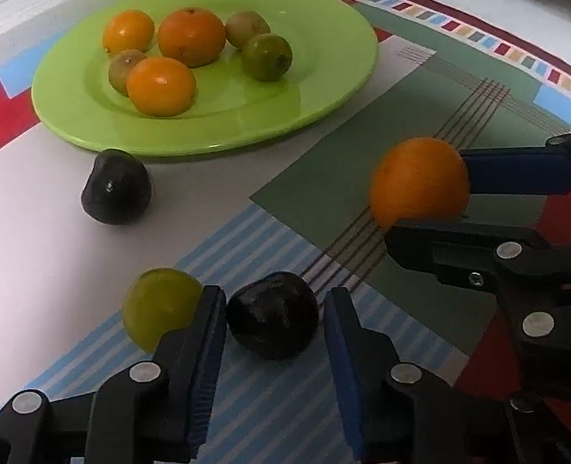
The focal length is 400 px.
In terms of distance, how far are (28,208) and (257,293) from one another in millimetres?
127

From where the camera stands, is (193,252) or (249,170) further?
(249,170)

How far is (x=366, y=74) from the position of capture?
0.631ft

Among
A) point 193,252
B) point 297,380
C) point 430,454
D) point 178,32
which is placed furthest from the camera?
point 178,32

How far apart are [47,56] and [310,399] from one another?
0.254 meters

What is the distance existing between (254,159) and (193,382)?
123mm

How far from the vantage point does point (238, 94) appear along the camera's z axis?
0.672ft

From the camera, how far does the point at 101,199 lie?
0.468ft

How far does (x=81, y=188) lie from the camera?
171 millimetres

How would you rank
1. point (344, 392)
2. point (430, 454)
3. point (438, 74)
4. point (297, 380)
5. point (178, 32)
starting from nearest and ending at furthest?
point (430, 454) < point (344, 392) < point (297, 380) < point (178, 32) < point (438, 74)

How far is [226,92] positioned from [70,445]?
0.607 ft

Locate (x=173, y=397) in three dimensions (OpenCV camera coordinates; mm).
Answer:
(-23, 34, 75)

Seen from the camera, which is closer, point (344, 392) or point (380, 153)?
point (344, 392)

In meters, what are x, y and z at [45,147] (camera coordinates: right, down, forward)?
(-0.133, -0.045, 0.190)

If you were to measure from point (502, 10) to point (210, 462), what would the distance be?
0.443 metres

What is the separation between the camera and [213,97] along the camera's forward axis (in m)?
0.203

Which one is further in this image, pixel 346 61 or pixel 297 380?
pixel 346 61

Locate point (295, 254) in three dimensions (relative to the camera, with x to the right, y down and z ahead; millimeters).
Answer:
(4, 9, 152)

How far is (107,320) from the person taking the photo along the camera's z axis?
13.3 cm

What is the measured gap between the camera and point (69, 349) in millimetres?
125

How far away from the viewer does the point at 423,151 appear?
0.442 ft

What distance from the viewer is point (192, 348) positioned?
0.293 feet

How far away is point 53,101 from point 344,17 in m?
0.192
